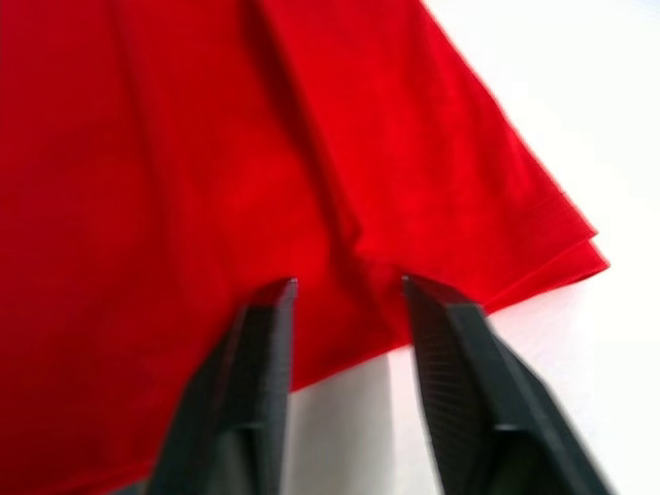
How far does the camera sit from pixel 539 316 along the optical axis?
111 millimetres

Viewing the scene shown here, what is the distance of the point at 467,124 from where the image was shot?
0.140 metres

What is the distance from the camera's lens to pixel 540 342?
0.357 ft

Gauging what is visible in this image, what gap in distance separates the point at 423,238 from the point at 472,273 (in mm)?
17

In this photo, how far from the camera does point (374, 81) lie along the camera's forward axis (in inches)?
5.87

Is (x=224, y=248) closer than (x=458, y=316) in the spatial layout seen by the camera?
No

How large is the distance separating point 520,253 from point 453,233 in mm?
20

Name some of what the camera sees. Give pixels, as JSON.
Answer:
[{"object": "red fabric", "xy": [155, 207]}]

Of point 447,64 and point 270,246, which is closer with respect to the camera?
point 270,246

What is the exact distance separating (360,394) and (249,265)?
0.141ft

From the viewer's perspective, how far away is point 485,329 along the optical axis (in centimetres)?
6.8

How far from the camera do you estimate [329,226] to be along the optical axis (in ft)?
0.371

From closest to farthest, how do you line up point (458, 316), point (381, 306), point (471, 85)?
point (458, 316), point (381, 306), point (471, 85)

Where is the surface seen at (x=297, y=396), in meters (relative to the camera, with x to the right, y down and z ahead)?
(-0.008, 0.037, 0.098)

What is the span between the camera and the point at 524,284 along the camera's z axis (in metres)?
0.115

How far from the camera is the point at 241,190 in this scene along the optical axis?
0.385 feet

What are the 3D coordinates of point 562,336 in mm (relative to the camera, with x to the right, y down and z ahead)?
(64, 26, 111)
